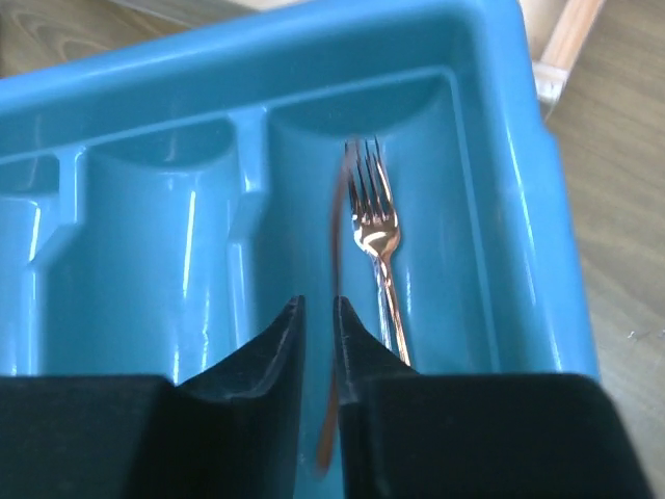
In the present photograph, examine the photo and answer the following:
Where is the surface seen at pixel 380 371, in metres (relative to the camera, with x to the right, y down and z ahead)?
(0.009, 0.023, 0.079)

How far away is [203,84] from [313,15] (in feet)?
0.226

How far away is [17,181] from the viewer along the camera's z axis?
0.939 feet

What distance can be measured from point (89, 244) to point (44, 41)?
221mm

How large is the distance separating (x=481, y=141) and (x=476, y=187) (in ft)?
0.075

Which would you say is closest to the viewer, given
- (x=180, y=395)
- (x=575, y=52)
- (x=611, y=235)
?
(x=180, y=395)

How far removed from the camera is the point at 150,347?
261 mm

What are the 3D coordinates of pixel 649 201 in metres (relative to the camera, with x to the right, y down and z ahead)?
(0.177, -0.028, 0.226)

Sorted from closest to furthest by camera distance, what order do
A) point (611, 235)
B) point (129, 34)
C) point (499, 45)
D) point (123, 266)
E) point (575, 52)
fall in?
point (499, 45) < point (575, 52) < point (611, 235) < point (123, 266) < point (129, 34)

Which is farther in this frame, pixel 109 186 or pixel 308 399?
pixel 109 186

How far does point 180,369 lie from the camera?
0.258 m

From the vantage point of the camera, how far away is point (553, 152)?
6.06 inches

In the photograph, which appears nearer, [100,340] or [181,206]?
[100,340]

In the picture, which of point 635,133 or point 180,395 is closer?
point 180,395

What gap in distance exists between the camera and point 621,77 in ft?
0.780

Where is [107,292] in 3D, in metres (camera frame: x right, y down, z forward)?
(-0.141, 0.025, 0.251)

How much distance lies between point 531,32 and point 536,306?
0.185m

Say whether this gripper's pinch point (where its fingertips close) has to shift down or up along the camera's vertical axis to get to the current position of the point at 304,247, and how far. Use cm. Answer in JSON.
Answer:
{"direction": "up", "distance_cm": 2.2}

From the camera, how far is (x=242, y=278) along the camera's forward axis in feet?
0.633

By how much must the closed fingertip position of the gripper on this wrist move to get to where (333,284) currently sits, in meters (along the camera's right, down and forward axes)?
(0.005, 0.000, 0.095)

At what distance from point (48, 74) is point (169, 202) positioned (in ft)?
0.311

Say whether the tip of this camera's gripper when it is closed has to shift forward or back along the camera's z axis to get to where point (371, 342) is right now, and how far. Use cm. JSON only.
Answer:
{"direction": "back", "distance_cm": 5.1}

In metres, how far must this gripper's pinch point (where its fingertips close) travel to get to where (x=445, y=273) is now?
0.090

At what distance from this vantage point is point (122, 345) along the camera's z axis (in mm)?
252

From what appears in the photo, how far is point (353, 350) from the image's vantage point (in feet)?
0.302

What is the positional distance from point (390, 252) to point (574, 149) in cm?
12.5

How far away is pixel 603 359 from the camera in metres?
0.221
